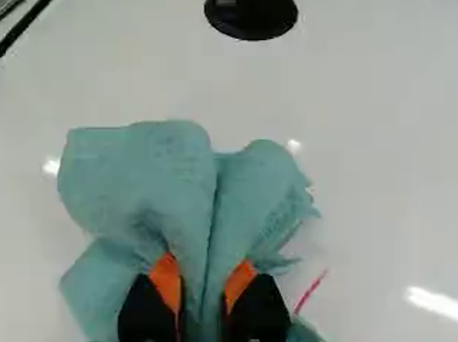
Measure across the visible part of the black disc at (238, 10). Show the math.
Real size: about 8.4 cm
Edges: (205, 10), (297, 10)
Size in pixels = 297 - 205 = 92 px
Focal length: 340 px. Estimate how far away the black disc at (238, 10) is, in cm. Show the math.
Depth = focal length * real size / size in pixels = 340 * 8.4 / 92 = 31.0 cm
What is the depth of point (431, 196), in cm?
22.5
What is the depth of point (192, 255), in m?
0.150
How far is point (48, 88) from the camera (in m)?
0.268
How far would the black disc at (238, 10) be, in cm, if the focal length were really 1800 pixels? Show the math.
Depth = focal length * real size / size in pixels = 1800 * 8.4 / 92 = 164.3 cm
